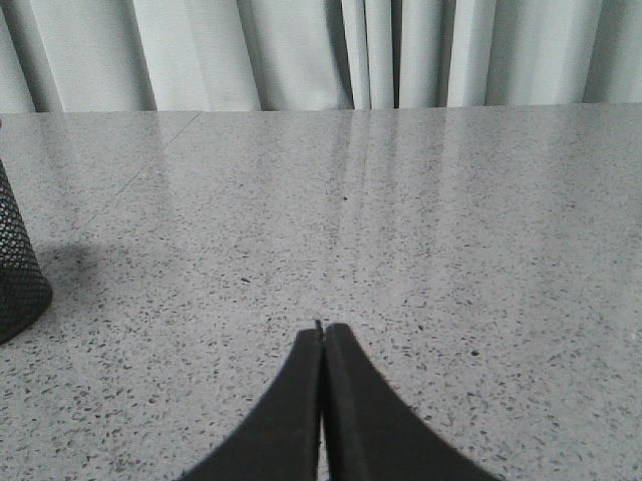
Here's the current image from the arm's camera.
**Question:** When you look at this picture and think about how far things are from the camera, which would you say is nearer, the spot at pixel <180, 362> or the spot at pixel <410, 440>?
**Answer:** The spot at pixel <410, 440>.

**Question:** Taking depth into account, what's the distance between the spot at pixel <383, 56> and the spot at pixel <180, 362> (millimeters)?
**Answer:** 479mm.

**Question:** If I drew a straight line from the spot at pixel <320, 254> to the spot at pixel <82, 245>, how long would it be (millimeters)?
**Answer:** 155mm.

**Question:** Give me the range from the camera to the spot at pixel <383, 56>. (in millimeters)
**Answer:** 594mm.

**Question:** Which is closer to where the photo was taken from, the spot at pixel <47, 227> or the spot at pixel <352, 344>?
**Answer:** The spot at pixel <352, 344>.

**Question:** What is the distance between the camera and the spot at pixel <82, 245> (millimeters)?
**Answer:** 319mm.

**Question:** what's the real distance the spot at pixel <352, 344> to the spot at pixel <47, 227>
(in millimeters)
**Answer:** 310mm.

